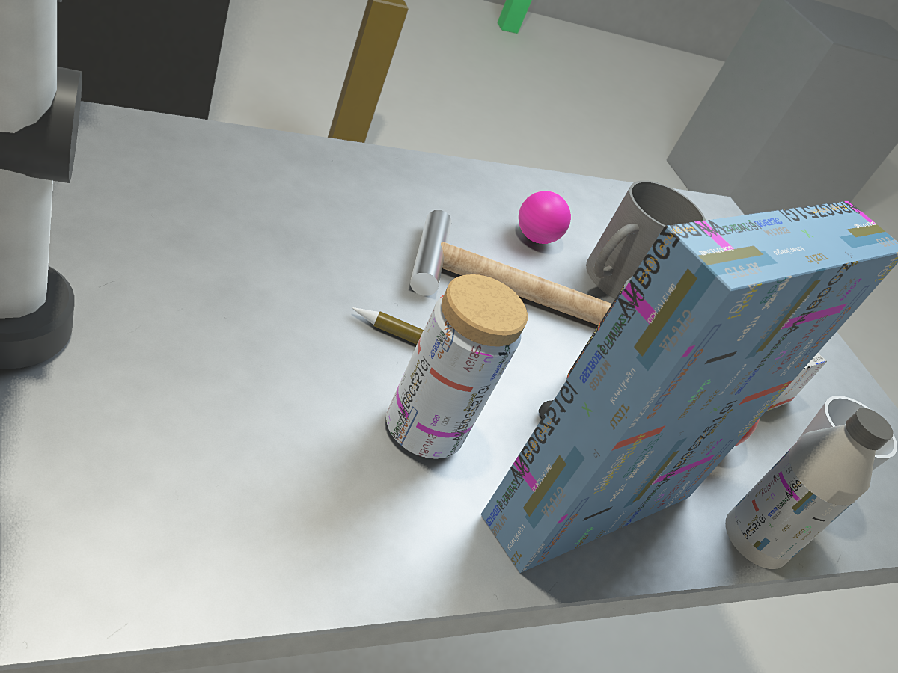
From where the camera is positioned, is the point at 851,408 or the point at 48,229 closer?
the point at 48,229

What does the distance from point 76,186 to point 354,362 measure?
292mm

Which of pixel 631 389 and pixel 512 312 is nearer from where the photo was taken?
pixel 631 389

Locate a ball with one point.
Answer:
(544, 217)

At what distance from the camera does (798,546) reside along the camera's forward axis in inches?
27.20

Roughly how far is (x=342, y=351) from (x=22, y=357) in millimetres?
242

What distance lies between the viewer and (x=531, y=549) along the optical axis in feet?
1.986

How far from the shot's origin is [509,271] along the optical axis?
0.844 metres

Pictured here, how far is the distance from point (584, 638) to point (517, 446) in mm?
985

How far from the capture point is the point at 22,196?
520 mm

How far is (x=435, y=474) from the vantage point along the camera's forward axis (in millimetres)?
659

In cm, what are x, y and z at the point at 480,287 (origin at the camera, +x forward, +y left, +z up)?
(60.7, -2.2, 3.5)

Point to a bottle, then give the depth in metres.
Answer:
(807, 490), 0.655 metres

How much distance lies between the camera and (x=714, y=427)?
24.30 inches

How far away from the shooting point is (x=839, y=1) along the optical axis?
4164 millimetres

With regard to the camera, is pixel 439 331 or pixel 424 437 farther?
pixel 424 437

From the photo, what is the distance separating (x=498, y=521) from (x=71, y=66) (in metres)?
1.329

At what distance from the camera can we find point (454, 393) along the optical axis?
24.13 inches

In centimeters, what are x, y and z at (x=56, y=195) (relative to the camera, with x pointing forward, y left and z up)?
(73.5, 33.5, 12.0)
